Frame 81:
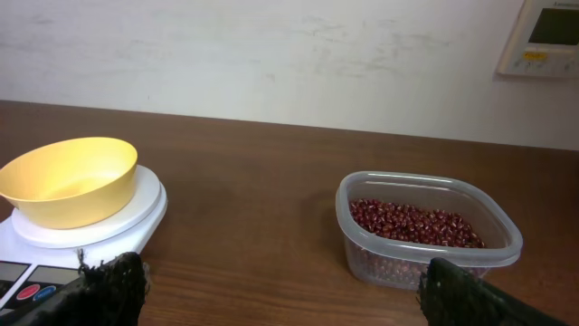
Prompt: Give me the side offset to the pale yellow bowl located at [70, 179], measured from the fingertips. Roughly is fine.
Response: 252mm to the left

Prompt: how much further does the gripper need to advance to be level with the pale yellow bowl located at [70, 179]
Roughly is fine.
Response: 223mm

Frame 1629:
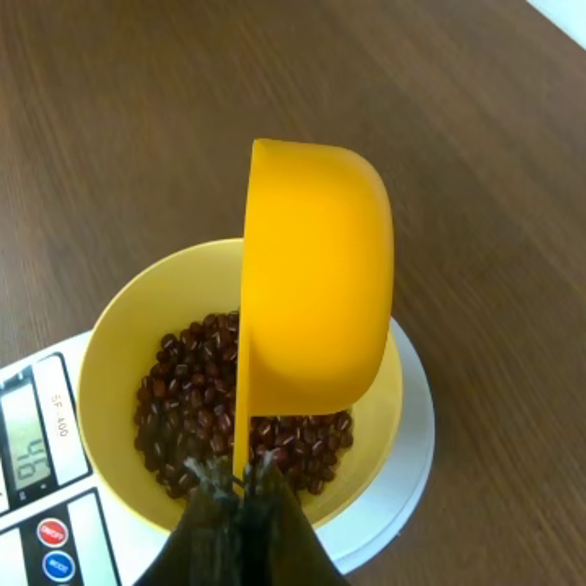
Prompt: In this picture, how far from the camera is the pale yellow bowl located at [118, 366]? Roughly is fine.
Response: 214mm

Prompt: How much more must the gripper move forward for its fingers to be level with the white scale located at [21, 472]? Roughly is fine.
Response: 116mm

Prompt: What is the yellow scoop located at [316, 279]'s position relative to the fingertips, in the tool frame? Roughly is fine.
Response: 12mm to the right, 32mm up and 20mm forward

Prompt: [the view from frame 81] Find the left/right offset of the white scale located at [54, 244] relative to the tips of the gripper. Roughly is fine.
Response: 218mm to the left

